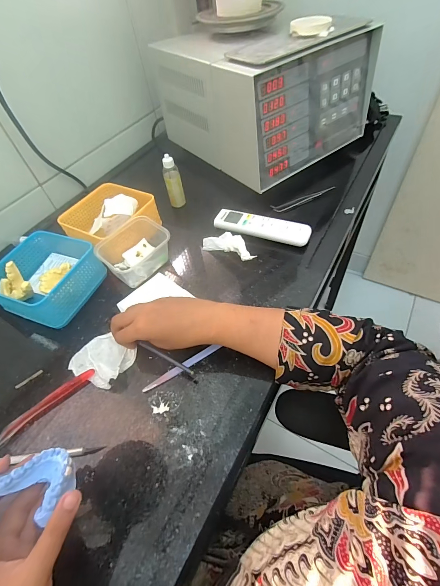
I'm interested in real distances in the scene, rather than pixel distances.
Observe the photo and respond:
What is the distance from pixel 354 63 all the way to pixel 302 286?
0.473 metres

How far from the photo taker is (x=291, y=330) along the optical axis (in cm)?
32.8

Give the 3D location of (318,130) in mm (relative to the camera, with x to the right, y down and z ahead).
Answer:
(199, -328, 581)

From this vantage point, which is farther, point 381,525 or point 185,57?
point 185,57

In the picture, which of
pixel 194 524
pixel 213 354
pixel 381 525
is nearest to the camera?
pixel 381 525

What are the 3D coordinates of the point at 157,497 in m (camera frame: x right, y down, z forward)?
(-0.064, 0.207, 0.292)

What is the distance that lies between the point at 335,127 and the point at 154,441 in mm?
669

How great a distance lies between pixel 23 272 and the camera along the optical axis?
0.484 m

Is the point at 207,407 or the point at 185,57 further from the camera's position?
the point at 185,57

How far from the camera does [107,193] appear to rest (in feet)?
1.814

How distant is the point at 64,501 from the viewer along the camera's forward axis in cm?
23.1

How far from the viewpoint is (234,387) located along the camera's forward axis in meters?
0.354

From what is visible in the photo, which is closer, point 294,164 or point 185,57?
point 185,57

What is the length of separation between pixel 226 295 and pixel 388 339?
22.2 centimetres

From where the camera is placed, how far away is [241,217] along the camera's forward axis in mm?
551

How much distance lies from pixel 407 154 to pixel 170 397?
1.049m

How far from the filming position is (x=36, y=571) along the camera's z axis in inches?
8.16

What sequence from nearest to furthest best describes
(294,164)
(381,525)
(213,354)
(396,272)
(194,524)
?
1. (381,525)
2. (194,524)
3. (213,354)
4. (294,164)
5. (396,272)

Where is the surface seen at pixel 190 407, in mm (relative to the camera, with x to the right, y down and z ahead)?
(-35, 136, 344)

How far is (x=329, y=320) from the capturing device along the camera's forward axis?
1.096ft

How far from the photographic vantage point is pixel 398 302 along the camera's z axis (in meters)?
1.256

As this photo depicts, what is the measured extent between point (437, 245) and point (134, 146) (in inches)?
41.67

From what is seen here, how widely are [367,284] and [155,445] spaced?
4.126 ft
